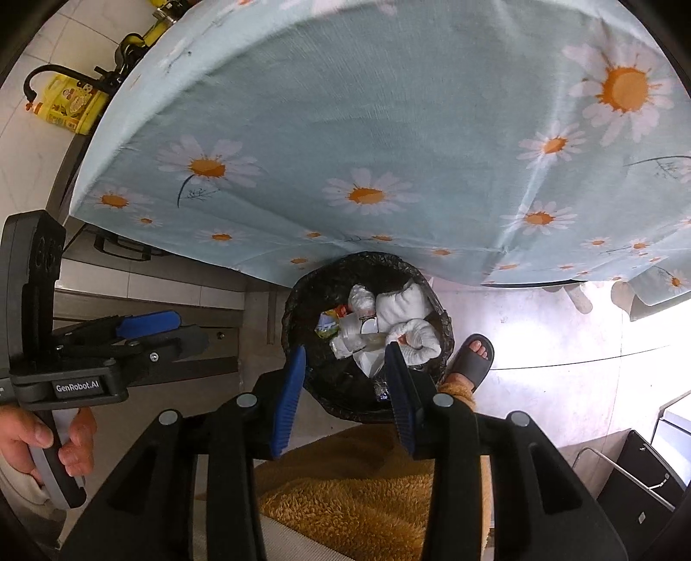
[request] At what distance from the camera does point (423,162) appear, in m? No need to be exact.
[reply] 0.12m.
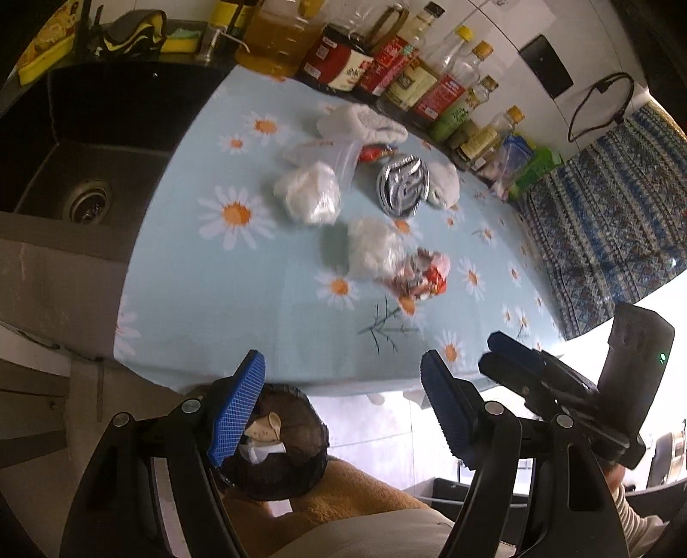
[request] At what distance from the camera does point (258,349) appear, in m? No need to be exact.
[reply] 0.17m.
